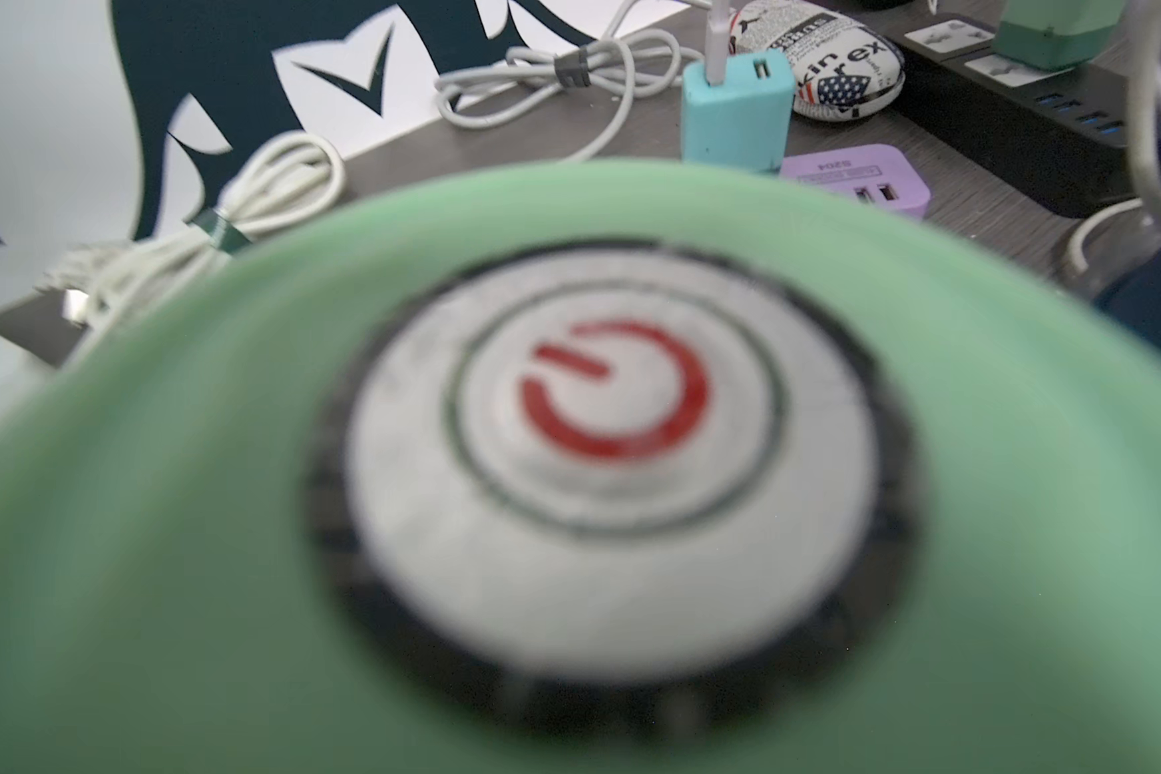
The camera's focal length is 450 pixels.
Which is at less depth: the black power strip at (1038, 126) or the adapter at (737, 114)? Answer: the adapter
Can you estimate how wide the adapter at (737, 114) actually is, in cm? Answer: 4.3 cm
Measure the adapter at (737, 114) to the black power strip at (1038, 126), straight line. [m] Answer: 0.150 m
